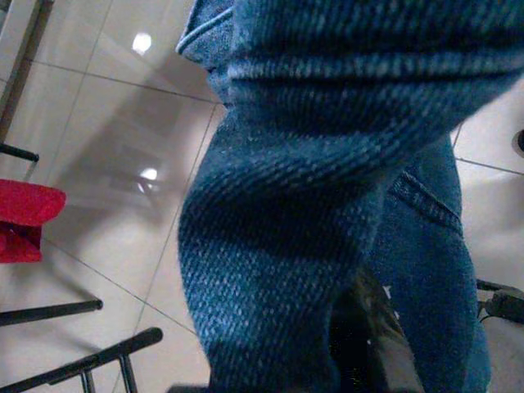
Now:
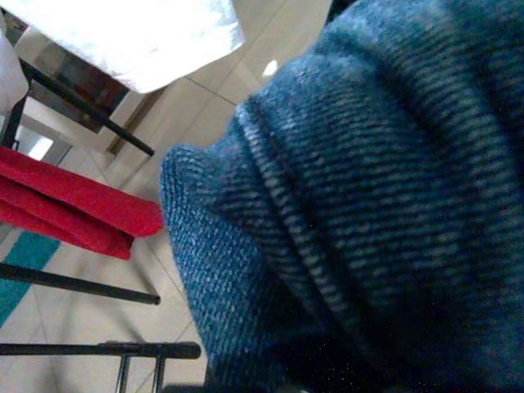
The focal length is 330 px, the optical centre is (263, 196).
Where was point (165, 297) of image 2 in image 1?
[106, 297]
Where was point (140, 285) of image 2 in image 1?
[74, 296]
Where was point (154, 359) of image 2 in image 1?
[116, 361]
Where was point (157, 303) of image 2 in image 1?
[100, 307]
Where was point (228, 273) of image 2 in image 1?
moved
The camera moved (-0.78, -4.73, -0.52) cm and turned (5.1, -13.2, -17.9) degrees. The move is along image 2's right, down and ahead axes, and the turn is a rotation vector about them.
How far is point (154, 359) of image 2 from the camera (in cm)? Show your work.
Same point in image 1: (116, 361)
Lens distortion: small
Without the rotation = (116, 361) rotated by (-5.1, 13.2, 17.9) degrees = (150, 342)
Shift in y = 342 - 359 = -17 px
Pixels from centre = 342 - 196 = 146 px
Depth = (focal length × move down - pixels from centre × move ahead) / shift = (330 × (-4.73) - 146 × (-0.52)) / (-17) = (-1560.9 - (-75.92)) / (-17) = -1484.98 / (-17) = 87.4 cm
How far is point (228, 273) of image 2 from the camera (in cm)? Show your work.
Same point in image 1: it moved, so can't triangulate
Estimated depth ≈ 6.4 cm
